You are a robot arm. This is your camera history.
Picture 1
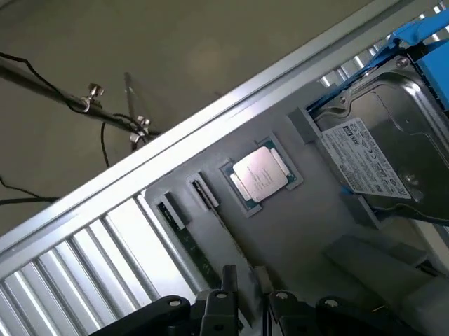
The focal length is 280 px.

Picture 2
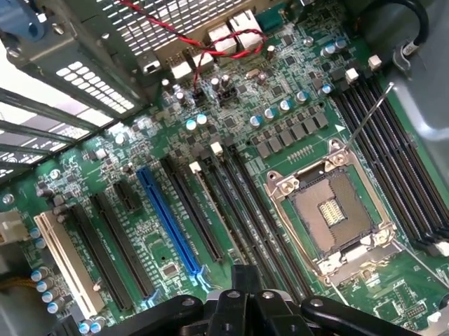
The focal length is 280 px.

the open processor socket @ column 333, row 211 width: 77 millimetres.
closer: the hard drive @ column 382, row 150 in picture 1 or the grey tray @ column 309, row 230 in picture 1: The hard drive.
